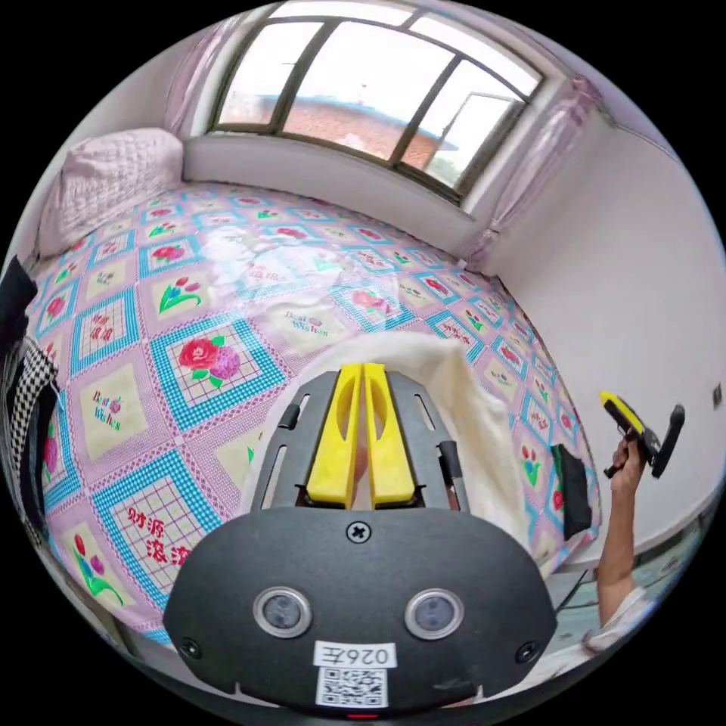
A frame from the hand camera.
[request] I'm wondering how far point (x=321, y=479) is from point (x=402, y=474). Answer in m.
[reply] approx. 0.027 m
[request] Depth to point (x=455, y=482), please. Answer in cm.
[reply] approx. 6.4 cm
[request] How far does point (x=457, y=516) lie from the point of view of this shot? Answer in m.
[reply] approx. 0.048 m
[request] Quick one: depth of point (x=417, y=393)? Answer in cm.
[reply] approx. 9.9 cm
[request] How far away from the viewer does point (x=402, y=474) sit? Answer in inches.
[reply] approx. 2.7 in
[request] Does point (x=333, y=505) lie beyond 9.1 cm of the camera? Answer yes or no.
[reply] no
